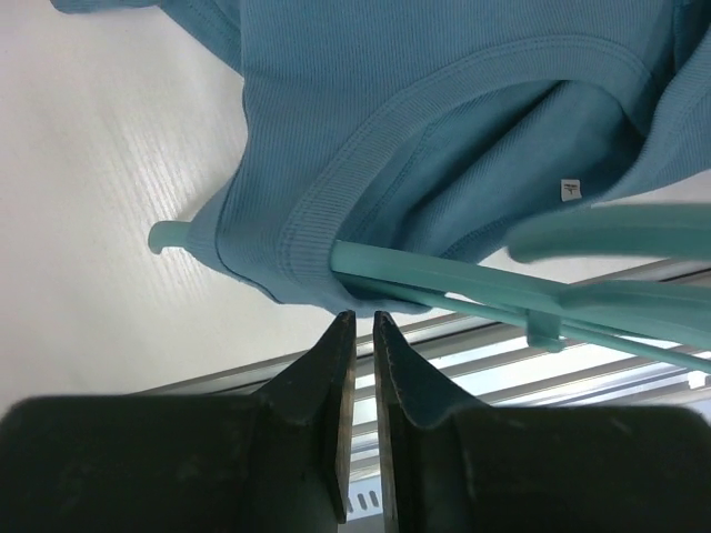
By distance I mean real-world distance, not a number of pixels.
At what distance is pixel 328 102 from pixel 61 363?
0.814 ft

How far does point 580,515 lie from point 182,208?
0.256 m

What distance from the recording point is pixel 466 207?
0.228m

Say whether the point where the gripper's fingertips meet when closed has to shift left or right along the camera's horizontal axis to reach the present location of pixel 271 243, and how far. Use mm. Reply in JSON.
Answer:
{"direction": "left", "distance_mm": 32}

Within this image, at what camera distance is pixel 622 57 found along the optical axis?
0.206m

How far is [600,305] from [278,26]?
16.3cm

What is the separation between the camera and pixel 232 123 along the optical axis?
23.5 centimetres

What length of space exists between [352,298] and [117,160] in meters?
0.171

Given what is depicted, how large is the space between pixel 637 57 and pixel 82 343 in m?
0.356

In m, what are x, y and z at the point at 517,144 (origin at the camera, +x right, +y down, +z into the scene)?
(0.079, -0.062, 0.220)

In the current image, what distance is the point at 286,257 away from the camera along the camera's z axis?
14.7 cm

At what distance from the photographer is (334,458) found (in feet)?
0.267

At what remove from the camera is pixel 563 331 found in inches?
5.84

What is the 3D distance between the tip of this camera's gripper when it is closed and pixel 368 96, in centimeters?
10.2

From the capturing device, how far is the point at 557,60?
8.01 inches

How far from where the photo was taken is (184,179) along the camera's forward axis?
24.4 centimetres

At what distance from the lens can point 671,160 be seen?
0.219 metres

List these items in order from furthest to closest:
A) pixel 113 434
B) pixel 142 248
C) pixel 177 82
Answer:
pixel 142 248 → pixel 177 82 → pixel 113 434

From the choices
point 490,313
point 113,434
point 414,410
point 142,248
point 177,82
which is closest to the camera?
point 113,434

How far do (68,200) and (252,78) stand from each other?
0.143 metres

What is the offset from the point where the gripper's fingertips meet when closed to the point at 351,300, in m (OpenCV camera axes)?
(-0.004, -0.007, 0.007)

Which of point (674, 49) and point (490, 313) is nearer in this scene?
point (490, 313)

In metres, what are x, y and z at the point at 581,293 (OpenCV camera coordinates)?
(0.062, 0.007, 0.121)

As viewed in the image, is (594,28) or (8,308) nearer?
(594,28)

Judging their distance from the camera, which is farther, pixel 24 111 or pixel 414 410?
pixel 24 111

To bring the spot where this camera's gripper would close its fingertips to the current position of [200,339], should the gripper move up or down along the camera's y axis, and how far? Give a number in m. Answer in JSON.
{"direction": "down", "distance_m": 0.028}

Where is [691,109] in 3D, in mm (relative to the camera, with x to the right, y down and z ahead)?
(161, -77, 210)
